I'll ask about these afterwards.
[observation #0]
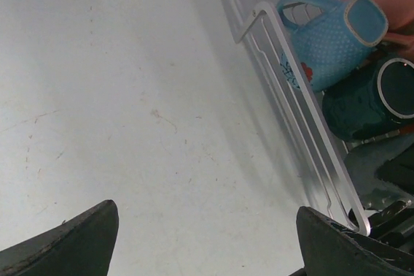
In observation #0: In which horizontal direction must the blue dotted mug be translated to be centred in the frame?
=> Left.
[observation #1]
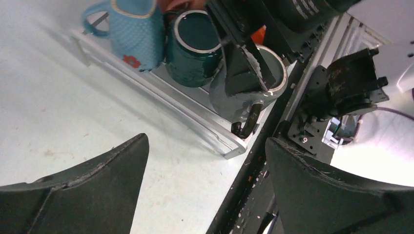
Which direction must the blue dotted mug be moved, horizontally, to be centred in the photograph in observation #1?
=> Right.
